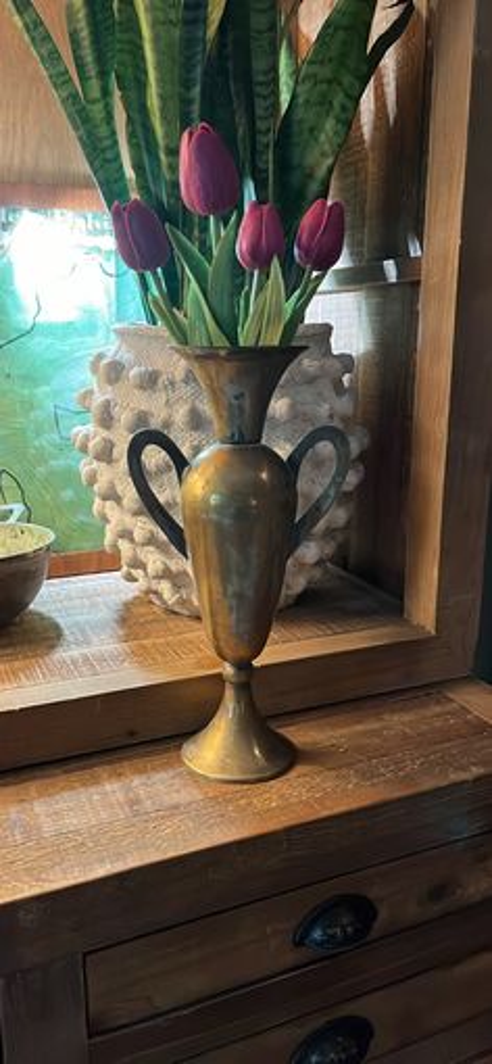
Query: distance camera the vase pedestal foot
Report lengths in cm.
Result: 94.9 cm
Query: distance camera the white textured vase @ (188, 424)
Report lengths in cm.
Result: 105.3 cm
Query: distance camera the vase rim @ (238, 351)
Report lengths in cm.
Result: 84.5 cm
